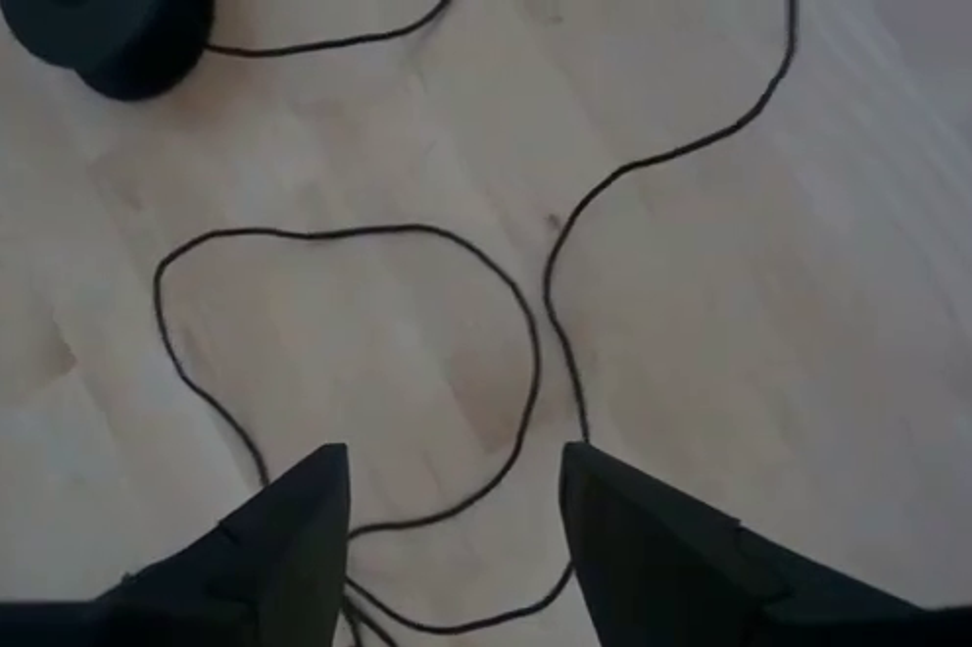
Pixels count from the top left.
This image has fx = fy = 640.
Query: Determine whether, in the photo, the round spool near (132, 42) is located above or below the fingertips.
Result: above
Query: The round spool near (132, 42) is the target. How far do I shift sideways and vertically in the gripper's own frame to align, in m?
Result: left 0.101 m, then up 0.080 m
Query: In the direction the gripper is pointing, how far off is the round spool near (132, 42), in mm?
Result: about 144 mm
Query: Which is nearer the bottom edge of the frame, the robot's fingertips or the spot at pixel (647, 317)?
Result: the robot's fingertips
